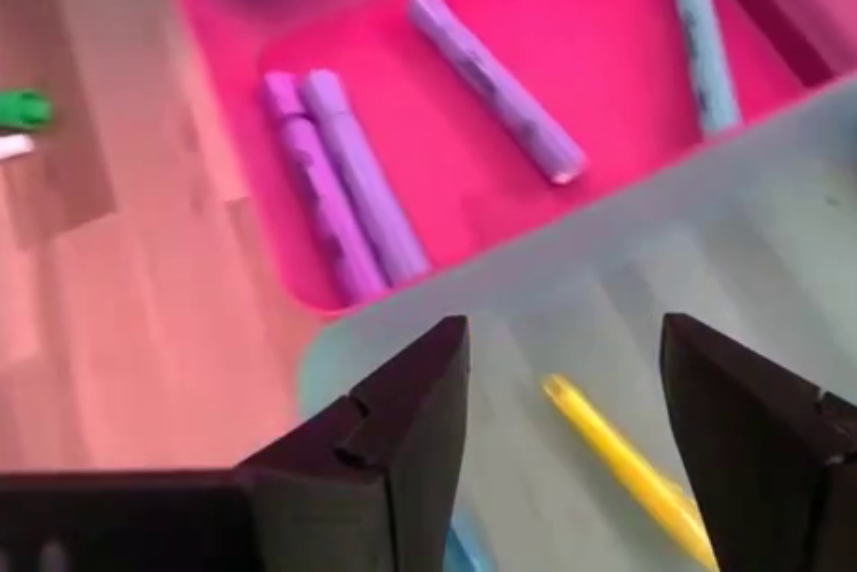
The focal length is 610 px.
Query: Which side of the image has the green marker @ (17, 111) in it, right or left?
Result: Left
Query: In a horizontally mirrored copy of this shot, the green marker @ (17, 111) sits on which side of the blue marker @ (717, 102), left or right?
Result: Right
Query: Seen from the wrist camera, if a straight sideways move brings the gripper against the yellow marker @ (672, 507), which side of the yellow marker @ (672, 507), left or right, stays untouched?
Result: Right
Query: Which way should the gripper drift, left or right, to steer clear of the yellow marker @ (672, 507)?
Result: Left
